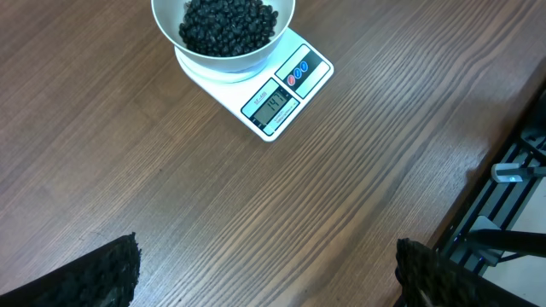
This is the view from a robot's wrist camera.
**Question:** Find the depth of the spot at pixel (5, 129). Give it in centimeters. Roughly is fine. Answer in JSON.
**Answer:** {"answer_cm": 38}

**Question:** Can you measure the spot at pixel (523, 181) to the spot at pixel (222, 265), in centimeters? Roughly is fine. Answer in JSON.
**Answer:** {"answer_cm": 42}

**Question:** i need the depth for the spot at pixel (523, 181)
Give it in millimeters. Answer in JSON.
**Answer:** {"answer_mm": 371}

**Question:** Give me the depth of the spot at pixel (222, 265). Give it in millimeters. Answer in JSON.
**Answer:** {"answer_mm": 357}

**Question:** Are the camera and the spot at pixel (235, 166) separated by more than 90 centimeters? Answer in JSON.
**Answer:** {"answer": false}

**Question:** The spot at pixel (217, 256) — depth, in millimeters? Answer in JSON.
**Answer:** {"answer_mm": 359}

